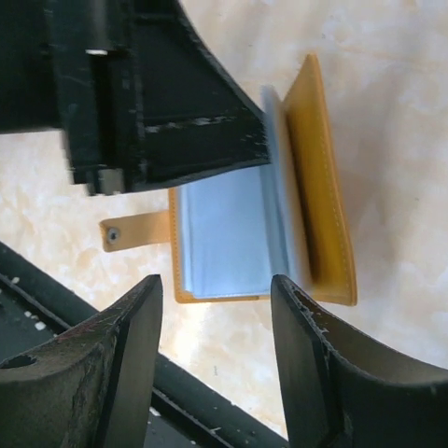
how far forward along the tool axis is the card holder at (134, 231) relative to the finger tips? Close to 8.8 cm.
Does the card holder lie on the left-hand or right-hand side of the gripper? From what I can see, left.
